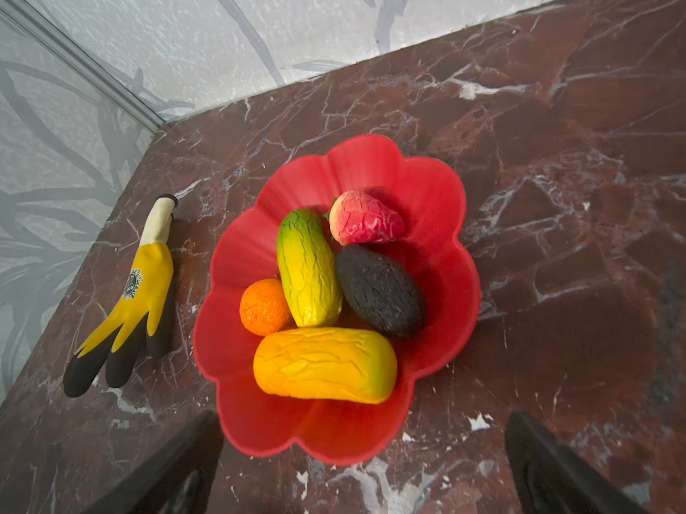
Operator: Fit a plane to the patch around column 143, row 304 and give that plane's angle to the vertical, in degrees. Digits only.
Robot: 70
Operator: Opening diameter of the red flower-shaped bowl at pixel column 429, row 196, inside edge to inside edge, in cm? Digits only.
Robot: 23.6
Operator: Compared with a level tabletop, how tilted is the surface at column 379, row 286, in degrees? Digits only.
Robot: 7
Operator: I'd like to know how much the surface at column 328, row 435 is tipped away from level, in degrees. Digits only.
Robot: 51
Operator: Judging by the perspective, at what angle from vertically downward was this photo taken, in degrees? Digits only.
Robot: 38
